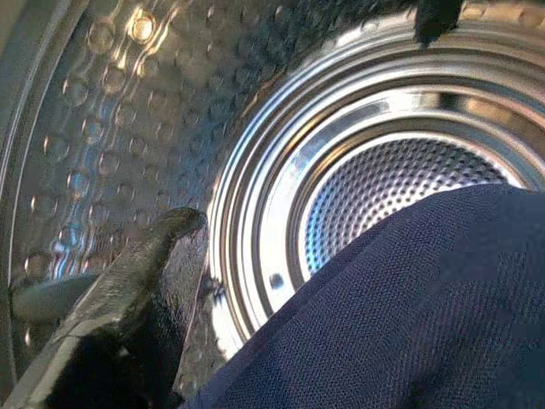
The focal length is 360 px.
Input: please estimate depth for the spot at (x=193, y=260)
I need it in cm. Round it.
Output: 9
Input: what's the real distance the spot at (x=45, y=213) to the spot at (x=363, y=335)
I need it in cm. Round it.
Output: 31
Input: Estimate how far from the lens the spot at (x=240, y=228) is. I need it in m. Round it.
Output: 0.58
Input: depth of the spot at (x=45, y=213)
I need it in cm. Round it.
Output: 31
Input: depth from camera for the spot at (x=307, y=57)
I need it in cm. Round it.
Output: 51
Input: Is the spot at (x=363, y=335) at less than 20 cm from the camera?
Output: yes
